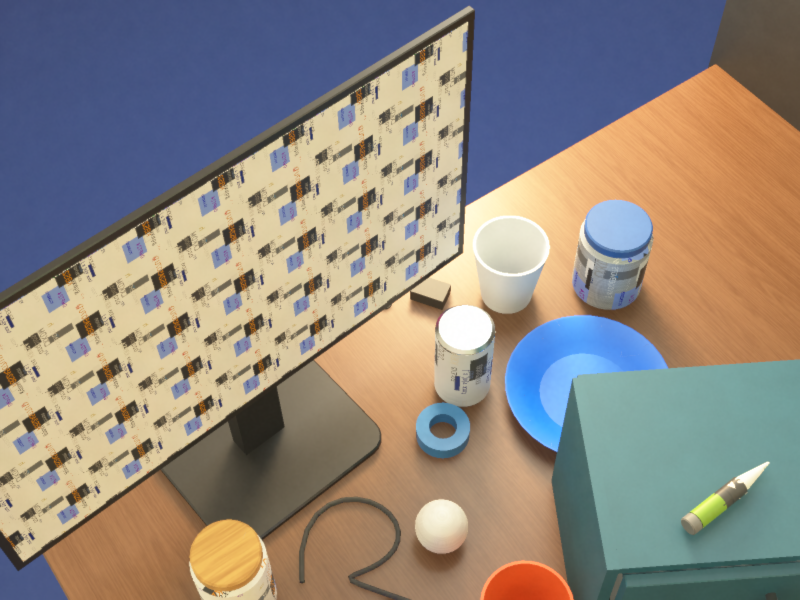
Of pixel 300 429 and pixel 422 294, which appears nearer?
pixel 300 429

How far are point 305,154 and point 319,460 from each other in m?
0.431

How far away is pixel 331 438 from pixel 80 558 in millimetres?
301

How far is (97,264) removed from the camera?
917 mm

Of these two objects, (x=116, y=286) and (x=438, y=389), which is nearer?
(x=116, y=286)

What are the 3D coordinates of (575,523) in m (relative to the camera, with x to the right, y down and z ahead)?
(0.175, 0.223, 1.161)

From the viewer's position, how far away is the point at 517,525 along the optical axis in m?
1.275

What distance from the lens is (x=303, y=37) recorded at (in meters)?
2.974

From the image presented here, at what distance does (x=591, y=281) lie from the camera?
4.585 ft

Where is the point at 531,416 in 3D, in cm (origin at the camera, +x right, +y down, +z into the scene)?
(15.1, 13.3, 133.6)

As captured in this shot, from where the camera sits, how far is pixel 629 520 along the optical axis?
103.8cm

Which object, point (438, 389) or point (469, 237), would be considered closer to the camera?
point (438, 389)

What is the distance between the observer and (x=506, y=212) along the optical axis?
60.11 inches

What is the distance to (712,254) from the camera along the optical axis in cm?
148.3

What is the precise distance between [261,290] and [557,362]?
437 mm

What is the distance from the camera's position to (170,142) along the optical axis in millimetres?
2774

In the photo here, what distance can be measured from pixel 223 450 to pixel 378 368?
0.683ft

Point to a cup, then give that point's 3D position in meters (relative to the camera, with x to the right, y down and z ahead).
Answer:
(509,256), at (0.136, -0.054, 1.445)
